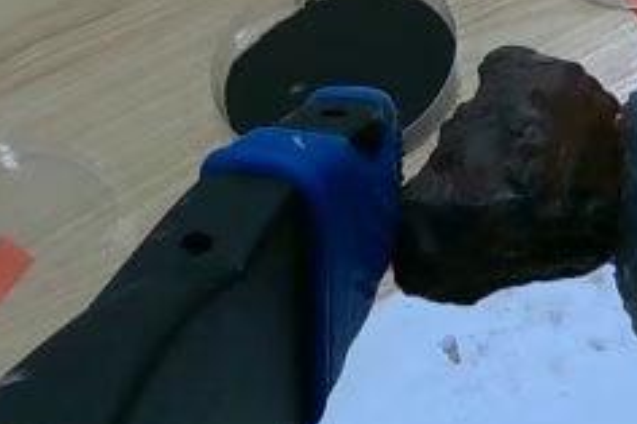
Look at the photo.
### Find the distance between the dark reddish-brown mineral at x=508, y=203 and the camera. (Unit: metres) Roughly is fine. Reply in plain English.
The dark reddish-brown mineral at x=508, y=203 appears at a camera distance of 0.14 metres.

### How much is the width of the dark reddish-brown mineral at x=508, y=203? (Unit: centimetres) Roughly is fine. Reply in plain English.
To grasp the dark reddish-brown mineral at x=508, y=203, the gripper must open about 3 centimetres.

